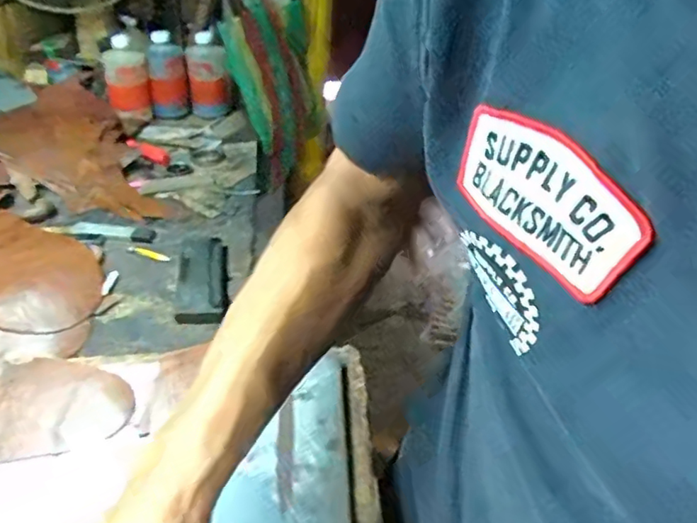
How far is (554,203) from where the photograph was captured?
0.210 meters

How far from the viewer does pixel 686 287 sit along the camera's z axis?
0.179 metres

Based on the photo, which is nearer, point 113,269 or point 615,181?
point 615,181

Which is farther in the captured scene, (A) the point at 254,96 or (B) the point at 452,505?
(A) the point at 254,96

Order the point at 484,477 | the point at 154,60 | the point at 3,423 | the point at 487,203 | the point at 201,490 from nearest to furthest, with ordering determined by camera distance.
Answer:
the point at 487,203, the point at 201,490, the point at 484,477, the point at 3,423, the point at 154,60

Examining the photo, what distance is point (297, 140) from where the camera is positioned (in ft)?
3.989

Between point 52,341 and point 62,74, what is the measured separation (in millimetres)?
673

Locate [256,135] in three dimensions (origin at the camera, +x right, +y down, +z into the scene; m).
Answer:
(-0.169, -0.229, 1.015)

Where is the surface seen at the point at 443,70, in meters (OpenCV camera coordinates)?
(0.039, -0.079, 0.235)

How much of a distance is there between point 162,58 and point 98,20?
33.6 cm

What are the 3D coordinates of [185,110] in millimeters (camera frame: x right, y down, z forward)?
(-324, -300, 1096)

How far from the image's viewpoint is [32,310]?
0.579 metres

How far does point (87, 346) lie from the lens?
0.566 metres

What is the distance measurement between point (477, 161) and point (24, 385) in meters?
0.448

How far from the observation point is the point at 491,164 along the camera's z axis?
226 mm

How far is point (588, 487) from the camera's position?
24.0 centimetres

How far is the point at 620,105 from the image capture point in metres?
0.183

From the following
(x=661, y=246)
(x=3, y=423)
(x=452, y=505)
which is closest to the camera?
(x=661, y=246)

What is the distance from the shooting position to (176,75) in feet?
3.466

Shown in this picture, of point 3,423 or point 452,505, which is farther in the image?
point 3,423

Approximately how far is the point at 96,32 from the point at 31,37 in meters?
0.167

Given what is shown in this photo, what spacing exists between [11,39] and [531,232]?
46.44 inches

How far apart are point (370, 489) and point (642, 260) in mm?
302
